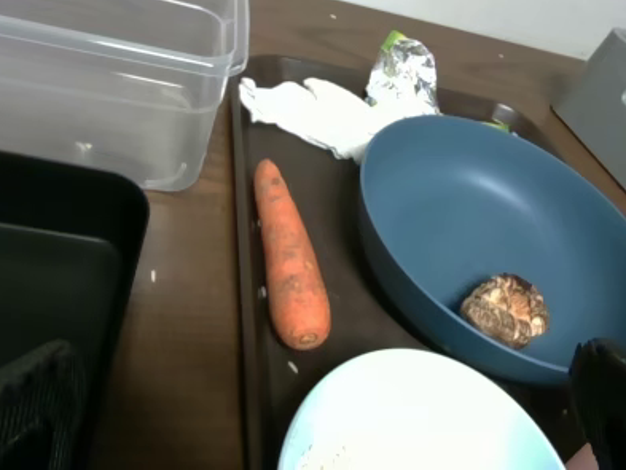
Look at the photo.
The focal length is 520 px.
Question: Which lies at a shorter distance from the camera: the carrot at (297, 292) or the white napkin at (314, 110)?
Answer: the carrot

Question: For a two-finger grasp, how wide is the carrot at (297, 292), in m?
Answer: 0.025 meters

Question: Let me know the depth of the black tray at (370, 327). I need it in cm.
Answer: 28.1 centimeters

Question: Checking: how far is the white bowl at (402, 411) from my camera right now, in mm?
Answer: 224 millimeters

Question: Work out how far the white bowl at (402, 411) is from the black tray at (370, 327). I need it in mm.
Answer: 61 millimeters

